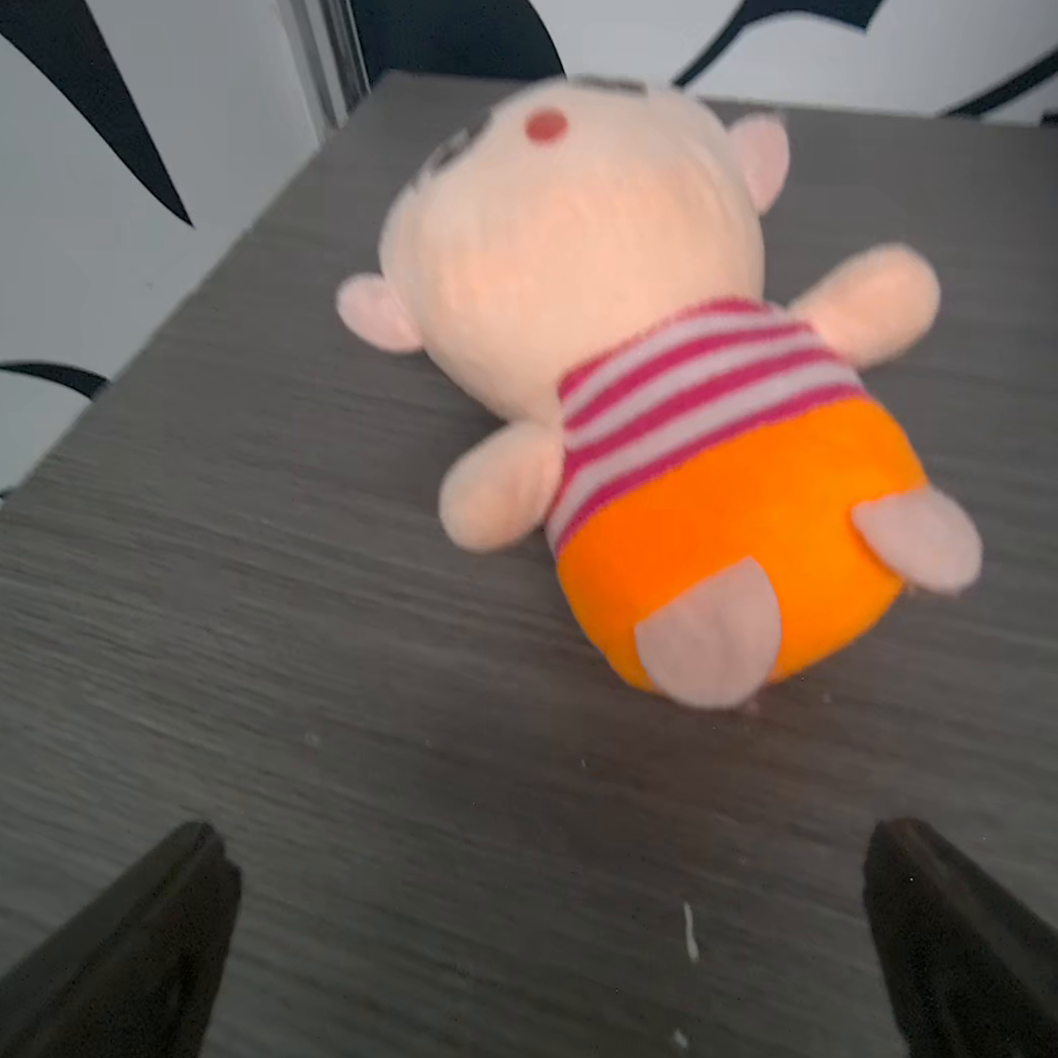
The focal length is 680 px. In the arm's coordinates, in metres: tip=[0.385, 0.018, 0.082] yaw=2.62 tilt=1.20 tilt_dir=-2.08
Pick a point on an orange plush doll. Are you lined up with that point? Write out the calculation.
Orange plush doll: at (652, 397)
Spot straight below the gripper: (546, 960)
Gap right in the picture ≈ 0.028 m
Gap up in the picture ≈ 0.094 m
Picture right, in the arm's axes = (cos(yaw), sin(yaw)) = (cos(2.62), sin(2.62)) = (-0.867, 0.498)
Picture up, in the arm's axes = (-sin(yaw), cos(yaw)) = (-0.498, -0.867)
Move = gap right · picture right + gap up · picture up = 0.028 · (-0.867, 0.498) + 0.094 · (-0.498, -0.867) = (-0.071, -0.068) m
Goal = tip + move = (0.385, 0.018) + (-0.071, -0.068) = (0.314, -0.050) m
Distance to move = √((-0.071)² + (-0.068)²) = 0.098 m
Lined up (within 0.02 m)? 0.098 ≥ 0.02, so no
